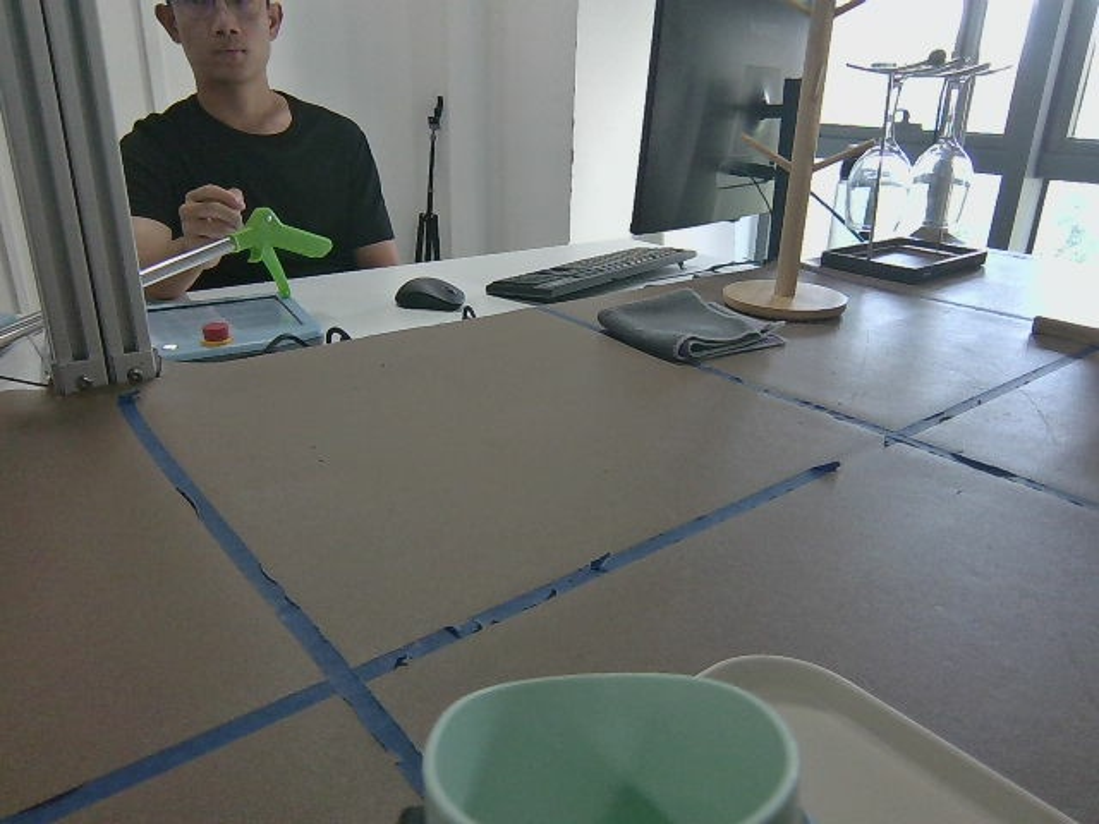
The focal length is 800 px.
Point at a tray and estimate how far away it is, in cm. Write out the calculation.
Location: (898, 258)
Edges: (821, 260), (984, 260)
Apparent span = 984 - 821 = 163 px
Physical span ≈ 22.7 cm
Depth = focal length * physical span / apparent span = 800 * 22.7 / 163 = 111.4 cm
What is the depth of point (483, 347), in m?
0.696
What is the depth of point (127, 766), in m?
0.261
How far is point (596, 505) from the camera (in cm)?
43.4
